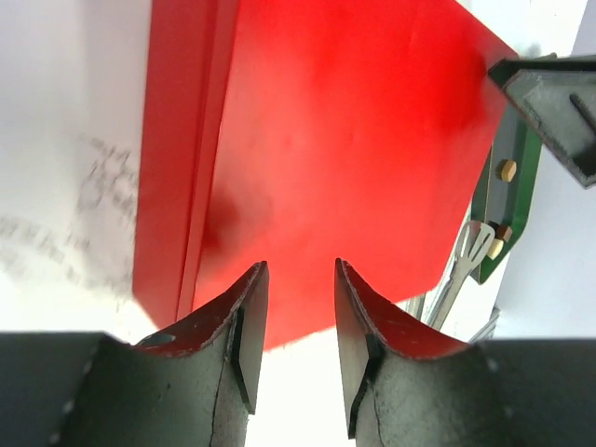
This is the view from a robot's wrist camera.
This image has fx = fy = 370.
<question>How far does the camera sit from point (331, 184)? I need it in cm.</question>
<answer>18 cm</answer>
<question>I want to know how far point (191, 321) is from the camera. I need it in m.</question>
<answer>0.09 m</answer>
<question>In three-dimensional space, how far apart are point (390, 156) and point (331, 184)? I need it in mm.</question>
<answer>46 mm</answer>
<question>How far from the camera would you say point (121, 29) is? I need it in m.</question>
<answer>0.16 m</answer>
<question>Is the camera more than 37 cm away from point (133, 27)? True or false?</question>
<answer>false</answer>
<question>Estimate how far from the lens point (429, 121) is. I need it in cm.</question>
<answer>22 cm</answer>
